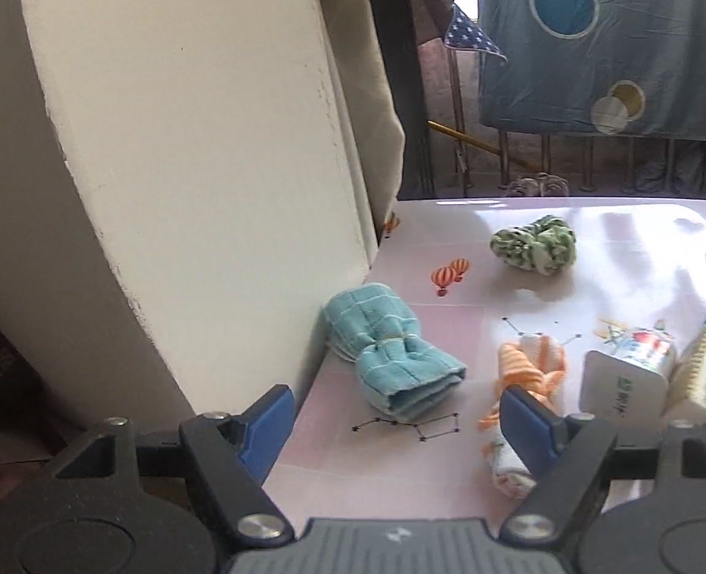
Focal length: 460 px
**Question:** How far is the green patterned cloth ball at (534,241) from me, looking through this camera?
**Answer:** I'd estimate 43.2 centimetres.

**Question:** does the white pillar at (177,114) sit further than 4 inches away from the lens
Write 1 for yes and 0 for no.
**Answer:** 1

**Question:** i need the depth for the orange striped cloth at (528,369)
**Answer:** Estimated at 28.8 centimetres.

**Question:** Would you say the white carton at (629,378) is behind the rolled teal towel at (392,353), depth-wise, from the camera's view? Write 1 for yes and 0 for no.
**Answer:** 0

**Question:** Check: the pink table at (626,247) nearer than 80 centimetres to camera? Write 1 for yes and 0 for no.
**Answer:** 1

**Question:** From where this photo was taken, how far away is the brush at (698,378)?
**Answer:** About 21.9 centimetres from the camera.

